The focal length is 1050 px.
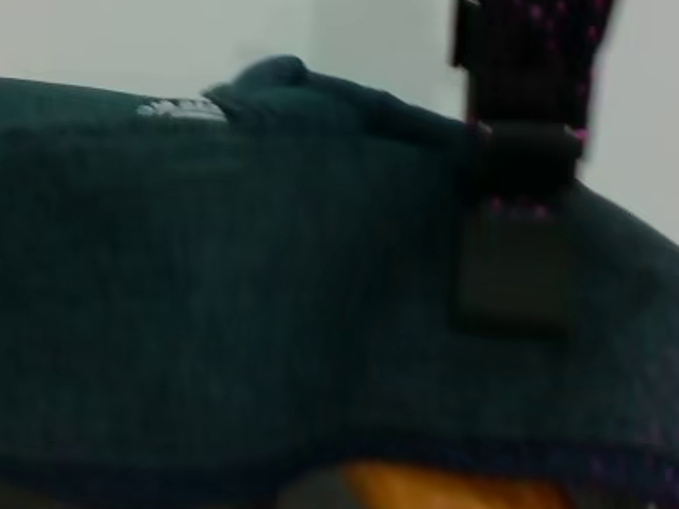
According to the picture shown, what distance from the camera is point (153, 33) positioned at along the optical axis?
18.42 inches

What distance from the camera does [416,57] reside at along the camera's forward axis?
1.769 feet

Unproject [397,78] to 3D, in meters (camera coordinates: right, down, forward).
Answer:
(0.029, -0.089, 0.527)

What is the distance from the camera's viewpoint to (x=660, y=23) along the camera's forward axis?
0.620m

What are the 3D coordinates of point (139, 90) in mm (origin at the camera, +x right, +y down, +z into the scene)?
(-87, -71, 451)

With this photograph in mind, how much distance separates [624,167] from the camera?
547 millimetres

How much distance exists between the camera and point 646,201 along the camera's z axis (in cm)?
53.9

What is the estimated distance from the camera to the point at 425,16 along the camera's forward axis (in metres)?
0.555

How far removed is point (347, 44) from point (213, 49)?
0.075 m

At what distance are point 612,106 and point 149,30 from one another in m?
0.257

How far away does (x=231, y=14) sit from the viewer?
1.620 feet

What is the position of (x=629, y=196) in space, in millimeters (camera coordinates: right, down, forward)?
(147, -30, 541)

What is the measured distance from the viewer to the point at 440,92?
53.8 cm

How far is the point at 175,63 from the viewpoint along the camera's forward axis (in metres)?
0.467
